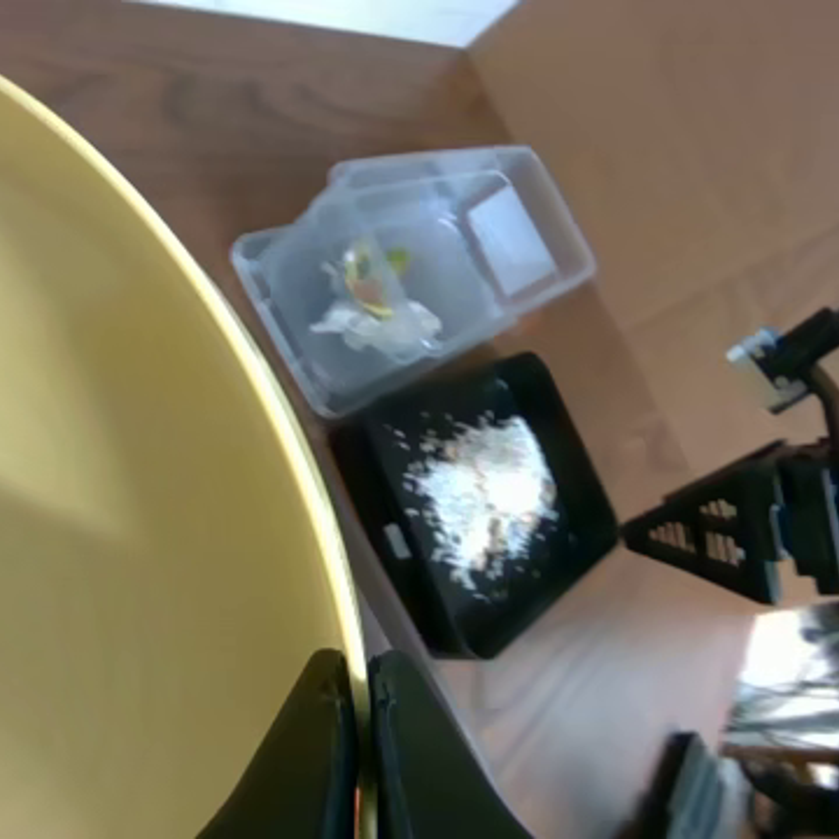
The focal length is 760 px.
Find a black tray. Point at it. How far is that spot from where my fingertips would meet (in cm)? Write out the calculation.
Where the fingertips would meet: at (343, 688), depth ≈ 9.5 cm
Black tray: at (574, 539), depth ≈ 67.7 cm
Ahead = object depth - fingertip depth = 67.7 - 9.5 = 58.2 cm
Right of the fingertips ≈ 20.1 cm
Down from the fingertips ≈ 7.3 cm
Distance = √(ahead² + right² + down²) = √(58.2² + 20.1² + 7.3²) = 62.0 cm
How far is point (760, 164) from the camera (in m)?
0.805
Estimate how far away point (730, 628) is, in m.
0.854
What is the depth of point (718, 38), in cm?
79.4
